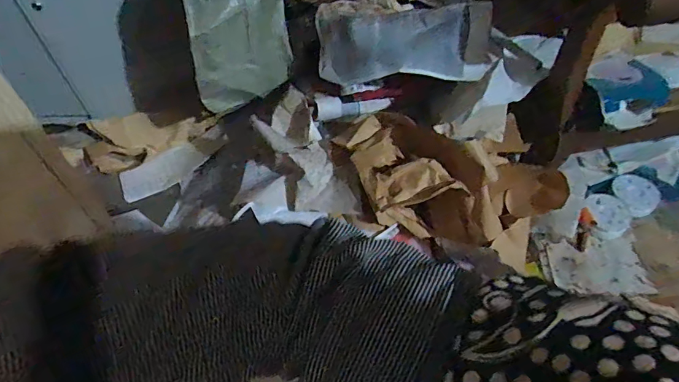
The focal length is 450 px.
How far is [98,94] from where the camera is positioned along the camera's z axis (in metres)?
1.10

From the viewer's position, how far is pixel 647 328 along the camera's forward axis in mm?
177

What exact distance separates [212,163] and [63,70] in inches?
16.02

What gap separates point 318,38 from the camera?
29.05 inches

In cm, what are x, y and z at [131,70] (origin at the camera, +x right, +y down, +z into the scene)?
(-49.7, -28.9, 107.1)

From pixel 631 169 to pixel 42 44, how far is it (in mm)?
1425

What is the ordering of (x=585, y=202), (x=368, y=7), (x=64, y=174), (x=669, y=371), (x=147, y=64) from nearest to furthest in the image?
(x=669, y=371)
(x=64, y=174)
(x=368, y=7)
(x=585, y=202)
(x=147, y=64)

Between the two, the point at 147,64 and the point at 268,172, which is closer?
the point at 268,172

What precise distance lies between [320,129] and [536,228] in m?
0.50

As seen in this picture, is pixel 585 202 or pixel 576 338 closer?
pixel 576 338

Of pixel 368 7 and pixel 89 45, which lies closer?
pixel 368 7

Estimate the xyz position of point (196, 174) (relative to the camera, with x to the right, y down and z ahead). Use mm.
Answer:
(-338, -40, 1061)

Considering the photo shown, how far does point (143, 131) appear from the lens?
112.8cm

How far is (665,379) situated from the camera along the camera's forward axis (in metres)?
0.16

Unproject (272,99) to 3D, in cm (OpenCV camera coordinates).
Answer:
(-12.7, -17.2, 84.3)

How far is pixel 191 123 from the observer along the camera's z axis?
109.4 cm

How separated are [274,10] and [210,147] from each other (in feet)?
1.36

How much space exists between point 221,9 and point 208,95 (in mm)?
152

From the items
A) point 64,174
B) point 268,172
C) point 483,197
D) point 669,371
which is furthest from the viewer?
point 268,172

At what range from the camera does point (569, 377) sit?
0.556ft

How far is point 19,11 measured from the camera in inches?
37.01

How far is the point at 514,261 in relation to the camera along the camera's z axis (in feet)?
2.32

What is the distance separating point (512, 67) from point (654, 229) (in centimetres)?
53.6
